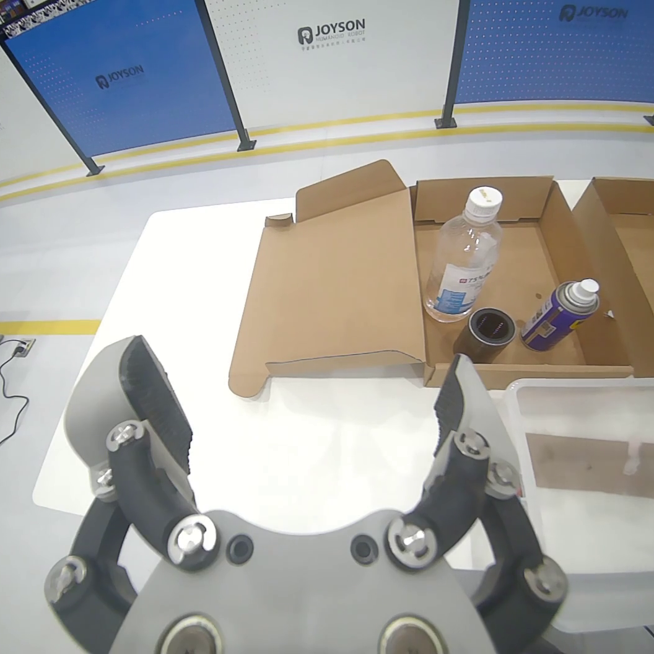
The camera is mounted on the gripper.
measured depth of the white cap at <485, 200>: 271 mm
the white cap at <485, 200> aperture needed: 30 mm
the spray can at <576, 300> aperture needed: 45 mm
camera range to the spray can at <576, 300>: 294 mm
